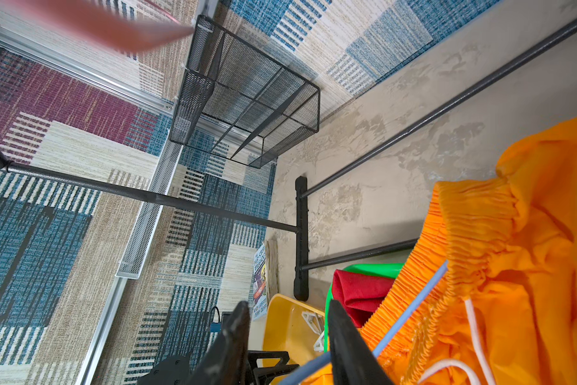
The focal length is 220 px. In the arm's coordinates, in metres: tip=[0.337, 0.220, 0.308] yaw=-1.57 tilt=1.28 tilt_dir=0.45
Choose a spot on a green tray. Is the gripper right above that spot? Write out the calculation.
Green tray: at (387, 270)
Spot straight below the gripper: (464, 328)
Error right in the image ≈ -0.086 m
Error up in the image ≈ 0.068 m
Image right, in the arm's axes = (cos(yaw), sin(yaw)) = (cos(-1.57), sin(-1.57)) = (0.001, -1.000)
Image up, in the arm's axes = (-sin(yaw), cos(yaw)) = (1.000, 0.001)
Move = error right × image right + error up × image up = -0.086 × (0.001, -1.000) + 0.068 × (1.000, 0.001) = (0.068, 0.086) m
Goal = tip + move = (0.337, 0.220) + (0.068, 0.086) = (0.405, 0.306) m
Distance to move = √(0.068² + 0.086²) = 0.110 m
Lined up (within 0.02 m)? 0.110 ≥ 0.02, so no
